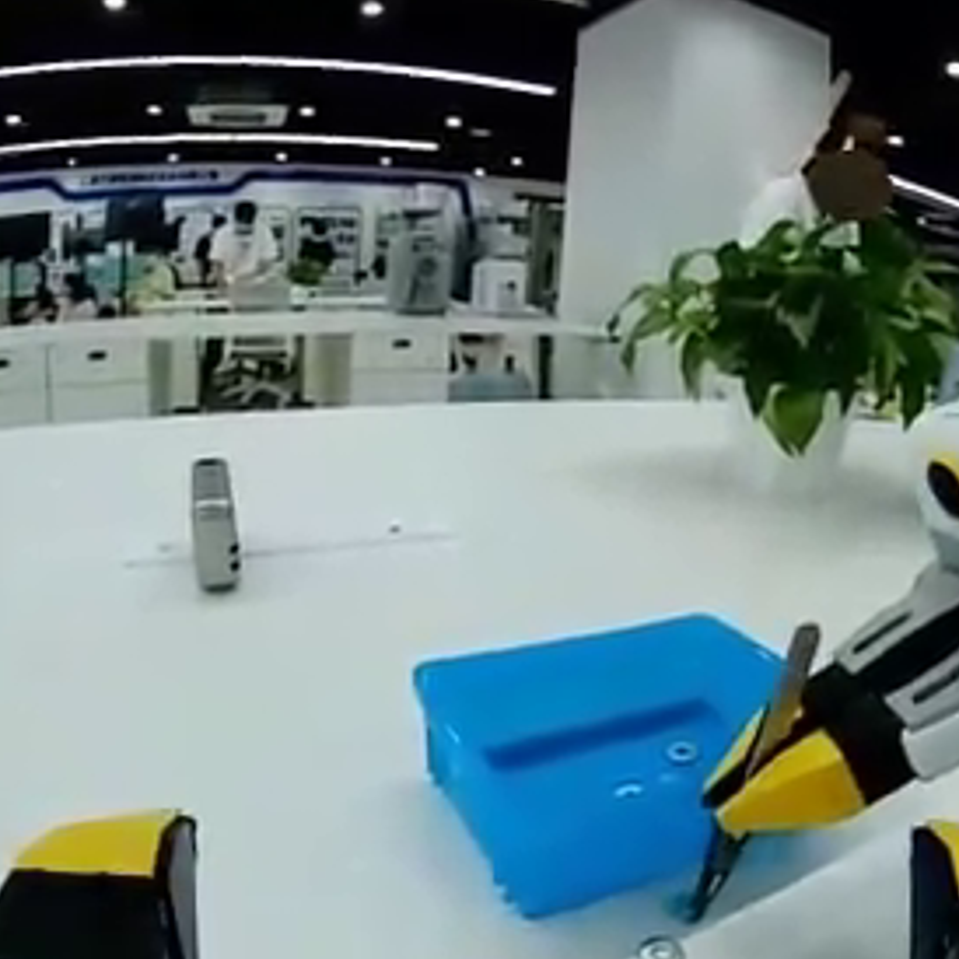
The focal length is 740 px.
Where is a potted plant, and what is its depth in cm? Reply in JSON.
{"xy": [827, 316], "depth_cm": 70.0}
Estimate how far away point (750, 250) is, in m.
0.78
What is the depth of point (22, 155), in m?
4.26
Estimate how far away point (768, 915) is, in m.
0.24
